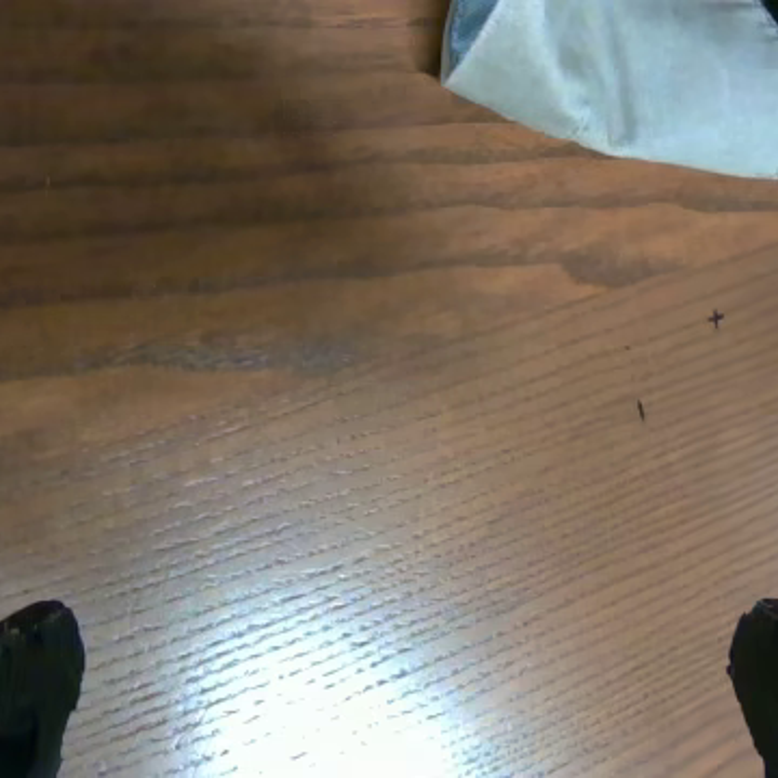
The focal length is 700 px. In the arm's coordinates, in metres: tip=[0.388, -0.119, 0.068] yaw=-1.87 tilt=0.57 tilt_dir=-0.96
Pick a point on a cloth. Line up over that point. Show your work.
Cloth: pixel (668, 83)
Spot straight below the gripper: (288, 527)
Error right in the image ≈ 0.097 m
Error up in the image ≈ 0.115 m
Image right, in the arm's axes = (cos(yaw), sin(yaw)) = (cos(-1.87), sin(-1.87)) = (-0.295, -0.956)
Image up, in the arm's axes = (-sin(yaw), cos(yaw)) = (0.956, -0.295)
Move = error right * image right + error up * image up = 0.097 * (-0.295, -0.956) + 0.115 * (0.956, -0.295) = (0.081, -0.127) m
Target = tip + move = (0.388, -0.119) + (0.081, -0.127) = (0.469, -0.246) m
Distance to move = sqrt(0.081^2 + (-0.127)^2) = 0.151 m
Lined up before moving (within 0.02 m)? 0.151 >= 0.02, so no
